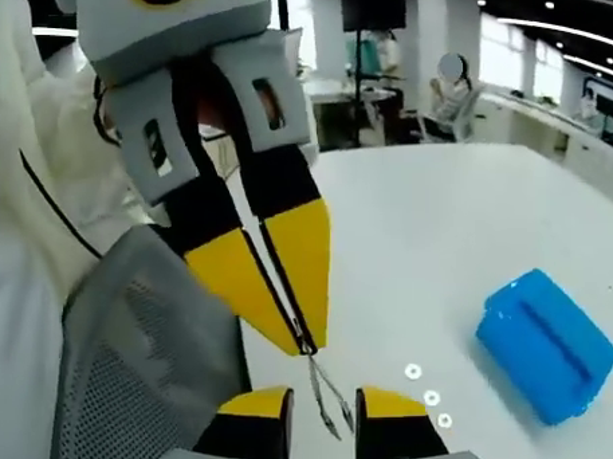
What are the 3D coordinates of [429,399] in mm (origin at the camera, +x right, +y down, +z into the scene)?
(113, 155, 209)

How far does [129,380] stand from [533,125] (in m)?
3.71

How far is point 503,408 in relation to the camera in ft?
0.60

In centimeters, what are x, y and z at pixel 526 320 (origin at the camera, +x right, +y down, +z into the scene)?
(26.8, 10.6, 25.7)

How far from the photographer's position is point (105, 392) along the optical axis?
0.454ft

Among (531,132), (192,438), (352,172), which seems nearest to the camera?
(192,438)

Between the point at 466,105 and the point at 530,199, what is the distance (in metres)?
1.58

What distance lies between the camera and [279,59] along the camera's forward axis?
0.10 metres

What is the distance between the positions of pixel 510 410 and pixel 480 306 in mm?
139

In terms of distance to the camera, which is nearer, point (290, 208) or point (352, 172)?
point (290, 208)

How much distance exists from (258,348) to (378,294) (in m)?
0.15

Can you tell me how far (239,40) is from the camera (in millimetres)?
95

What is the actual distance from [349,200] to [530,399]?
43.2 centimetres

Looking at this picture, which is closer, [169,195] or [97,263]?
[169,195]

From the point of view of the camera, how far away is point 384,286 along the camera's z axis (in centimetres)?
33.6

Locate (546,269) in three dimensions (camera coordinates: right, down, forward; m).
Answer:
(0.377, 0.054, 0.326)

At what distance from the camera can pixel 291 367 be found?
255 millimetres

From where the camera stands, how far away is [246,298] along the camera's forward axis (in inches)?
3.30

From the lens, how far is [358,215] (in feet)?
1.56

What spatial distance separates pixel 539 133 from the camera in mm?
2379

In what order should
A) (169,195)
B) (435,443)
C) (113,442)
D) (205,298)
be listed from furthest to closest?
(205,298), (113,442), (169,195), (435,443)

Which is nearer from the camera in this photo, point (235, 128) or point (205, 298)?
point (235, 128)

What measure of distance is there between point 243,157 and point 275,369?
22.9cm
